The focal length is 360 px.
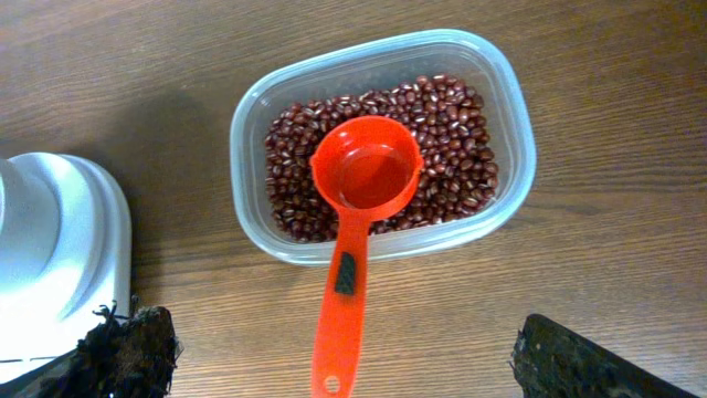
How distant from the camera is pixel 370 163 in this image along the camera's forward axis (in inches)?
8.31

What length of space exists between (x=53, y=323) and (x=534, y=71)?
0.40 metres

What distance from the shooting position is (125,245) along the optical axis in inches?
10.97

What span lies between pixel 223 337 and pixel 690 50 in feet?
1.24

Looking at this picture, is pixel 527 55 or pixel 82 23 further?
pixel 82 23

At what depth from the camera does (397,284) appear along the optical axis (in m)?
0.24

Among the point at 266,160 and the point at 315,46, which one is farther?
the point at 315,46

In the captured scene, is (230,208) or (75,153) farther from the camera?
(75,153)

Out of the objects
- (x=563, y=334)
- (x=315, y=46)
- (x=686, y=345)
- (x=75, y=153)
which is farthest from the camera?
(x=75, y=153)

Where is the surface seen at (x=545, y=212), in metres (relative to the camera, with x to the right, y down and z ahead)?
(0.128, 0.010, 0.234)

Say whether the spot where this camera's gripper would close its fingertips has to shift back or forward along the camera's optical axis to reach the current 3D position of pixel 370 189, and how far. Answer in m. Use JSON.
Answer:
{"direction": "forward", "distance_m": 0.113}

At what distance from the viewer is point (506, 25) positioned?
268 millimetres

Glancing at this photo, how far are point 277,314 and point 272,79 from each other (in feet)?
0.53

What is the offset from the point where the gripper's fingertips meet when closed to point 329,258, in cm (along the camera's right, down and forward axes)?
(-1.1, -0.4, 9.3)

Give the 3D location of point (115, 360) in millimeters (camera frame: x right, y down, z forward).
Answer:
(-47, 33, 71)

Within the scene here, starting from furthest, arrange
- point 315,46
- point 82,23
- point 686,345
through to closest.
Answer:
point 82,23 → point 315,46 → point 686,345

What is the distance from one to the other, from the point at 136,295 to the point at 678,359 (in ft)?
1.20

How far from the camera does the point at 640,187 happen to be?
225mm

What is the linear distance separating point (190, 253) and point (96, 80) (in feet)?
0.68

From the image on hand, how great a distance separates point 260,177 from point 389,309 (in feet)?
0.40

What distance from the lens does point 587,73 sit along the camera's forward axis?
0.25 metres

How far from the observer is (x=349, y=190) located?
20.9 cm

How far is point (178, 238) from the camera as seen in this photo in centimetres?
28.8

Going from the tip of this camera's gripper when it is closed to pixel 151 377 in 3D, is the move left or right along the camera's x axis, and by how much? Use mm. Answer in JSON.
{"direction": "left", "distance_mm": 47}

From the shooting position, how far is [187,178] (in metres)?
0.30

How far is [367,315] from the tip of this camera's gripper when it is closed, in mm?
157

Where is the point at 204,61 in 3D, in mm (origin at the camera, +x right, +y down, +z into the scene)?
(-131, -123, 322)
